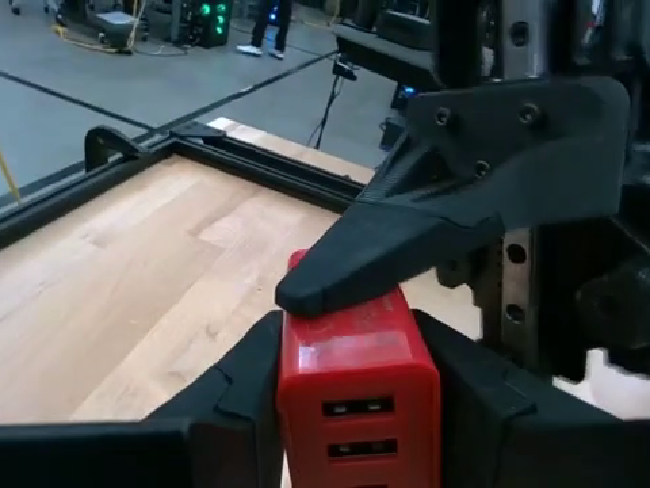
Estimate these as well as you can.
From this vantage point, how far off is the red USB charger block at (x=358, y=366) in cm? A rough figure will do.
About 7 cm
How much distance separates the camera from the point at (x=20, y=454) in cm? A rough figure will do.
About 3 cm
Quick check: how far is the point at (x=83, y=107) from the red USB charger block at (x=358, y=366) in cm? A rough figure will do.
About 302 cm
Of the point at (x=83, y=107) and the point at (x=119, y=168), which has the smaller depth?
The point at (x=119, y=168)
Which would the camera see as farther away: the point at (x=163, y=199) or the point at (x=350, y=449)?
The point at (x=163, y=199)
